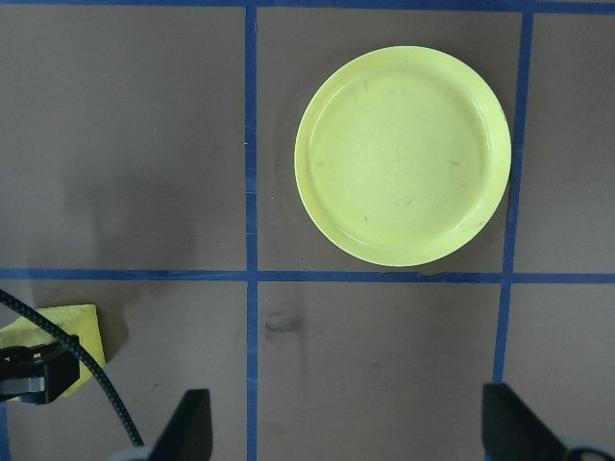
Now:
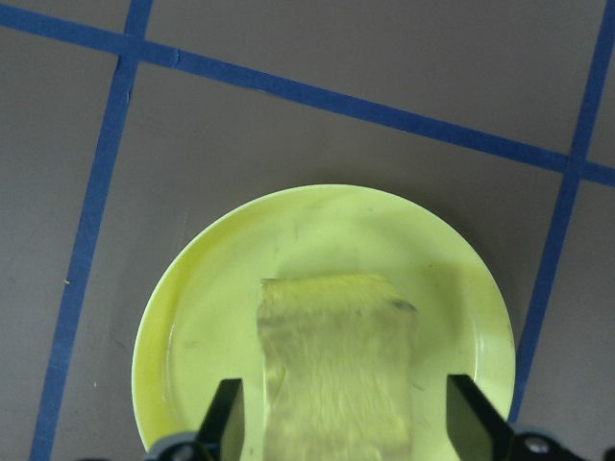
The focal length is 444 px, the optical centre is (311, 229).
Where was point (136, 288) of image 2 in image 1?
[283, 139]
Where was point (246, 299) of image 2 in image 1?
[345, 131]
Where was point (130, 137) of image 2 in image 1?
[261, 53]
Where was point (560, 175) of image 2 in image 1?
[520, 14]
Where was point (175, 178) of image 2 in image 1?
[291, 70]
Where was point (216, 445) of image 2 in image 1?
on the gripper
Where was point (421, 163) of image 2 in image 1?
[431, 27]
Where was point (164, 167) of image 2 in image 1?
[284, 65]
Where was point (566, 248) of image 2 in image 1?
[533, 60]
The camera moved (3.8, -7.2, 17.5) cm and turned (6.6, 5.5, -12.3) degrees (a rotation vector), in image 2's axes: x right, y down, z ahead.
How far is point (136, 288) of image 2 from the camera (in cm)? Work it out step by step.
Match in image 1: (283, 139)
Lens distortion: small
Corrected for the turn = (283, 139) rotated by (-6.6, -5.5, 12.3) degrees = (255, 182)
Parallax in x = 255 - 136 = 119 px
Pixels from centre = 255 - 311 = -56 px
Depth = (focal length * move right - pixels from centre * move ahead) / parallax = (444 * 3.8 - (-56) * 17.5) / 119 = (1687.2 - (-980)) / 119 = 2667.2 / 119 = 22.4 cm
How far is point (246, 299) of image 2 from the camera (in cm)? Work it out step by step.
Match in image 1: (345, 131)
Lens distortion: small
Corrected for the turn = (345, 131) rotated by (-6.6, -5.5, 12.3) degrees = (317, 188)
Parallax in y = 188 - 299 = -111 px
Pixels from centre = 188 - 229 = -41 px
Depth = (focal length * move down - pixels from centre * move ahead) / parallax = (444 * (-7.2) - (-41) * 17.5) / (-111) = (-3196.8 - (-717.5)) / (-111) = -2479.3 / (-111) = 22.3 cm
